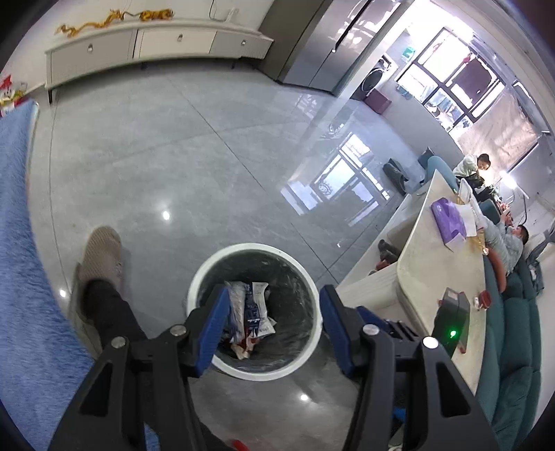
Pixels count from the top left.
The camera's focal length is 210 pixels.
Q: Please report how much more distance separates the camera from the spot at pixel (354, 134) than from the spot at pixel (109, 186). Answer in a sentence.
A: Depth difference is 1.075 m.
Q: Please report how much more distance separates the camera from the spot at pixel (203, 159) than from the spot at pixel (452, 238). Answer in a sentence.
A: Depth difference is 0.351 m.
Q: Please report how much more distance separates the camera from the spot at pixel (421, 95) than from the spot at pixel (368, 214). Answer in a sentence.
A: Depth difference is 1.228 m.
